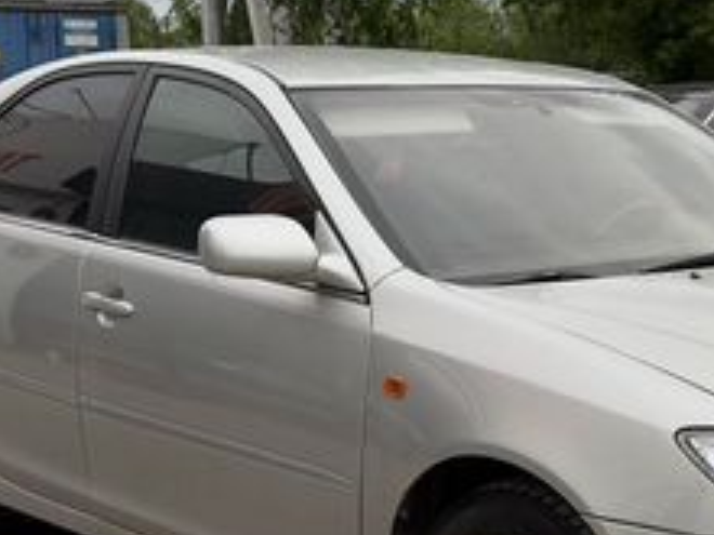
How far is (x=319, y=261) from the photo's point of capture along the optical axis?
12.2 ft

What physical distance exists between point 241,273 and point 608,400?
3.27ft

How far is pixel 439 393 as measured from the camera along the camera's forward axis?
3.39 metres

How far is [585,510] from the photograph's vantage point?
9.91 feet

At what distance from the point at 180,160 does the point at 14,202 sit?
799 millimetres

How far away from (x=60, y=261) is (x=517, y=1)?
935 inches

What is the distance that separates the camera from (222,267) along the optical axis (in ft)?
12.2

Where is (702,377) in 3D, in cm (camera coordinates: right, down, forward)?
(64, 21, 305)

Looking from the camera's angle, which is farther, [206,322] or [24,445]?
[24,445]

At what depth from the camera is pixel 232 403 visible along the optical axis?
13.1 feet

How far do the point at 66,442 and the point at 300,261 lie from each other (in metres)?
1.28

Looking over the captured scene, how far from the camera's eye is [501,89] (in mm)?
4477

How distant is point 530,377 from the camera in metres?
3.23

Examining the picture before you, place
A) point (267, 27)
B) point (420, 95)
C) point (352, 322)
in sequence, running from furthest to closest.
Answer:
point (267, 27) > point (420, 95) > point (352, 322)

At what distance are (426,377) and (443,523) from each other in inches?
11.9

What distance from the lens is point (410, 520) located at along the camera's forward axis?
3.53 m

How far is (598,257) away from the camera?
3.84m

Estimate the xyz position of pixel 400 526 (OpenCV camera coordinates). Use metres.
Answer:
(0.09, 0.55, 3.54)

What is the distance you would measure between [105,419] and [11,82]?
1402 mm

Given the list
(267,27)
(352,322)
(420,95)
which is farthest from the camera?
(267,27)

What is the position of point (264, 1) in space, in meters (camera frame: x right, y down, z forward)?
(-1.03, -3.10, 20.03)

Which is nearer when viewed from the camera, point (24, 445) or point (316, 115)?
point (316, 115)
